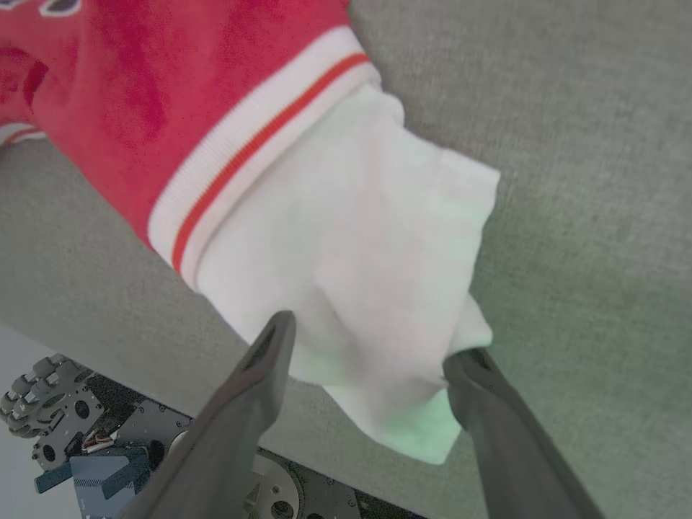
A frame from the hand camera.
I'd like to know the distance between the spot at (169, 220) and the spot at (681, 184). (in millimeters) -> ~148 mm.
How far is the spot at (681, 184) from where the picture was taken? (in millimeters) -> ~94 mm.
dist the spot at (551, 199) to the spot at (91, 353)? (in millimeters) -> ~215 mm.
